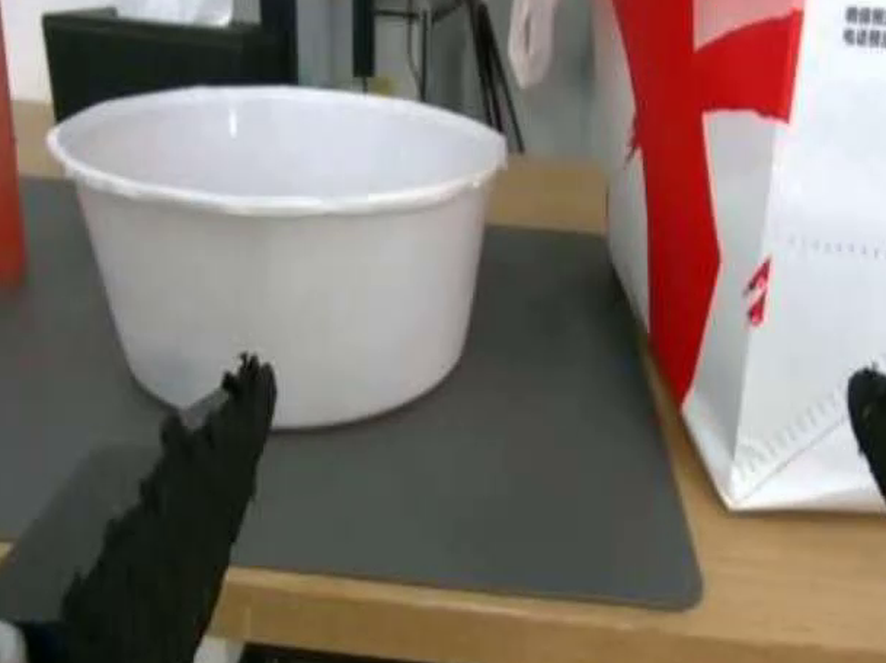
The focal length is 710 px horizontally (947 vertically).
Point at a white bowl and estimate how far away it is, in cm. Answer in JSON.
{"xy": [287, 226], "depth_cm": 29.3}
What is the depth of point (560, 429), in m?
0.375
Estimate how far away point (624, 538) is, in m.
0.312
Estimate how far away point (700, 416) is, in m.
0.334
